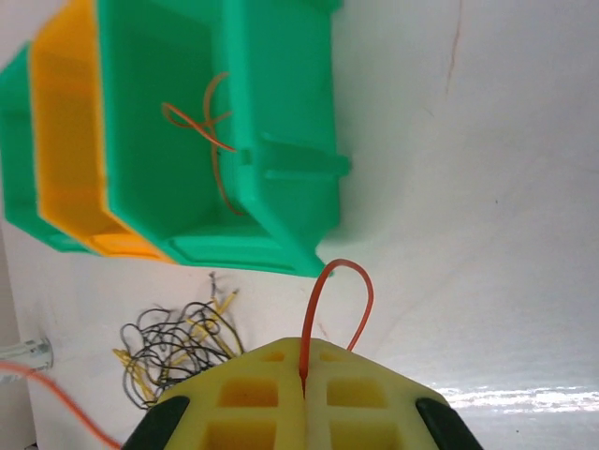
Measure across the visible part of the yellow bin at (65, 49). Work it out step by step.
Actual size ≈ 17.8 cm
Opposite edges: (44, 28), (111, 255)
Size in pixels = √((111 - 44)² + (255 - 28)²) = 237 px
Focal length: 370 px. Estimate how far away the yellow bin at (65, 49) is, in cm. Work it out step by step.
Distance = focal length · actual size / size in pixels = 370 · 17.8 / 237 = 27.8 cm
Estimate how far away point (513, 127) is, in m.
0.152
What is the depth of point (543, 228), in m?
0.147
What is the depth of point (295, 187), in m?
0.165
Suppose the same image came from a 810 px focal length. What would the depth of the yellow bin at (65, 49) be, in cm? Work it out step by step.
Distance = focal length · actual size / size in pixels = 810 · 17.8 / 237 = 60.8 cm
